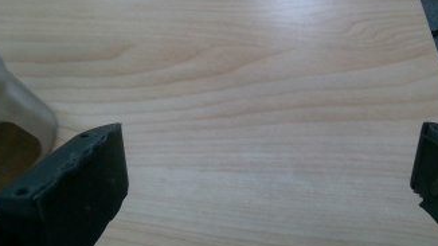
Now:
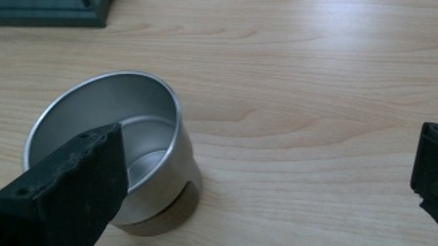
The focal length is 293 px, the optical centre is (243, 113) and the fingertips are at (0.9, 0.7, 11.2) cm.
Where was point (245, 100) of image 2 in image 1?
[122, 35]
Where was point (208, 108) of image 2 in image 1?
[77, 48]
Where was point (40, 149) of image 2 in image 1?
out of view
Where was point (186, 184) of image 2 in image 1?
out of view
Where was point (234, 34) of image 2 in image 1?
out of view
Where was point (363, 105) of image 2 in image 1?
[261, 29]
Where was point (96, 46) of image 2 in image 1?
out of view
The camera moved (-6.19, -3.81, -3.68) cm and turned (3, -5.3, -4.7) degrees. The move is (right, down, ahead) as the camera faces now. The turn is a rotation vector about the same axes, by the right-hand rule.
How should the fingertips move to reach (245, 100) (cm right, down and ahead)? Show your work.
Same point in image 1: (122, 35)
Lens distortion: small
With the camera's turn undone = (122, 35) rotated by (-3, 5.3, 4.7) degrees = (160, 45)
Shift in x = 160 - 245 = -85 px
Pixels from centre = 160 - 243 = -83 px
Depth = (focal length · move right - pixels from centre · move ahead) / shift = (293 · (-6.19) - (-83) · (-3.68)) / (-85) = (-1813.67 - 305.44) / (-85) = -2119.11 / (-85) = 24.9 cm
Right of the camera = (x - centre x) · depth / focal length = (245 - 243) · 24.9 / 293 = 0.2 cm
Down from the camera = (y - centre y) · depth / focal length = (100 - 113) · 24.9 / 293 = -1.1 cm
Offset = (right, down, depth) - fingertips = (0.2, -1.1, 24.9) - (0.9, 0.7, 11.2) = (-0.7, -1.8, 13.7) cm
Between the fingers? no
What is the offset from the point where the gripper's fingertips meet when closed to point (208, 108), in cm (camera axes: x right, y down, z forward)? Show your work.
Same point in image 1: (77, 48)
Lens distortion: small
With the camera's turn undone = (77, 48) rotated by (-3, 5.3, 4.7) degrees = (117, 55)
Shift in x = 117 - 208 = -91 px
Pixels from centre = 117 - 243 = -126 px
Depth = (focal length · move right - pixels from centre · move ahead) / shift = (293 · (-6.19) - (-126) · (-3.68)) / (-91) = (-1813.67 - 463.68) / (-91) = -2277.35 / (-91) = 25.0 cm
Right of the camera = (x - centre x) · depth / focal length = (208 - 243) · 25.0 / 293 = -3.0 cm
Down from the camera = (y - centre y) · depth / focal length = (108 - 113) · 25.0 / 293 = -0.4 cm
Offset = (right, down, depth) - fingertips = (-3.0, -0.4, 25.0) - (0.9, 0.7, 11.2) = (-3.9, -1.1, 13.8) cm
Between the fingers? no
